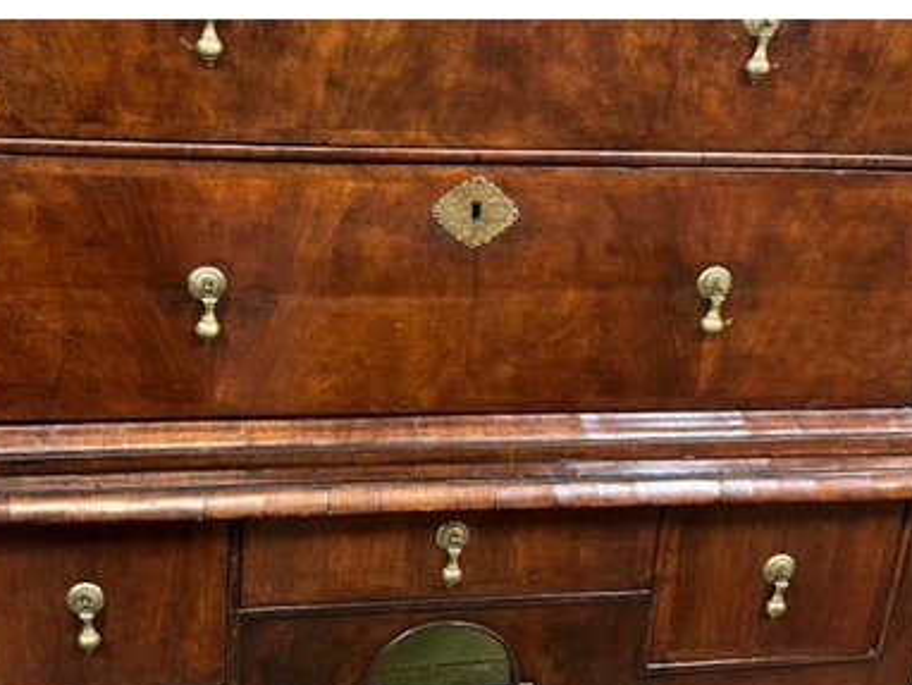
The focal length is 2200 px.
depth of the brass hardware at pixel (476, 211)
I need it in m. Depth: 1.83 m.
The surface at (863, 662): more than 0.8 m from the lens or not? Yes.
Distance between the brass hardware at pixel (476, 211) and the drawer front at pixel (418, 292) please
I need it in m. About 0.08 m.
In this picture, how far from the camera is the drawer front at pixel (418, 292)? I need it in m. Depth: 1.85 m.
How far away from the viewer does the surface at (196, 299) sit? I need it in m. About 1.81 m from the camera.
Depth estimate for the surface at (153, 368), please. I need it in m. Looks like 1.83 m.
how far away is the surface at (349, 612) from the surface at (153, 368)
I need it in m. Roughly 0.28 m in a straight line.
